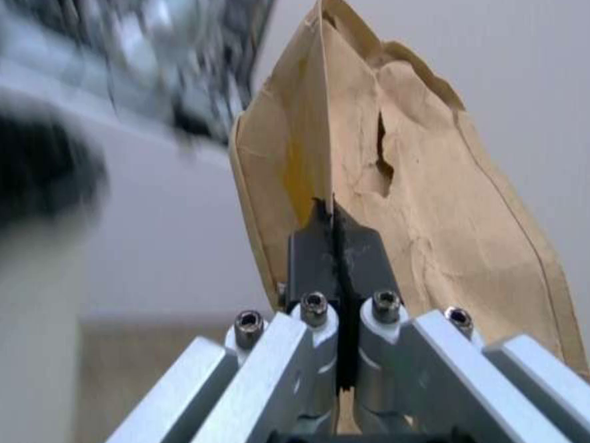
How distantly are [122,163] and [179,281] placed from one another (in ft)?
1.048

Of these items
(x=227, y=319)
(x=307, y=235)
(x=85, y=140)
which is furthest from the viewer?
(x=227, y=319)

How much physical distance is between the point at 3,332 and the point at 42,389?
0.143 m

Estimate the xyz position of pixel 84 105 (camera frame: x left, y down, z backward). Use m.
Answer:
(0.426, -0.176, -0.659)

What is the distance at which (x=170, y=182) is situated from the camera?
32.42 inches

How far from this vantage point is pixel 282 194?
174mm

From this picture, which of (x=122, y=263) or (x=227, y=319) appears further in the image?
(x=227, y=319)

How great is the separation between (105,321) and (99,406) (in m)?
0.207

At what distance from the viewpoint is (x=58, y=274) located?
752mm

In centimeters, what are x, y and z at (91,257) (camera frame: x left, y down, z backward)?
(48.8, 6.5, -77.8)

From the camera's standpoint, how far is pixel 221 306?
1.090m

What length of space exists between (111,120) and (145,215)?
196 millimetres

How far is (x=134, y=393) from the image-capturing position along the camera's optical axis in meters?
0.720

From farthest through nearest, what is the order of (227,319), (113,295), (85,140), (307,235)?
1. (227,319)
2. (113,295)
3. (85,140)
4. (307,235)

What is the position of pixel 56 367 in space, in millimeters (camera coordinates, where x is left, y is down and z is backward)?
(498, 228, -677)

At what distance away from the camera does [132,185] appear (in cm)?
76.9

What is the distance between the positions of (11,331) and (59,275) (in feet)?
0.380

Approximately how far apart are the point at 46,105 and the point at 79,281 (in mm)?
327

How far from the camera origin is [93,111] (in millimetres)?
666

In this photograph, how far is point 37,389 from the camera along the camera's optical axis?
0.630m

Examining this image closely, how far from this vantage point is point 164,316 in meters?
0.949

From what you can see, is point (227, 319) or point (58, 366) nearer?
point (58, 366)
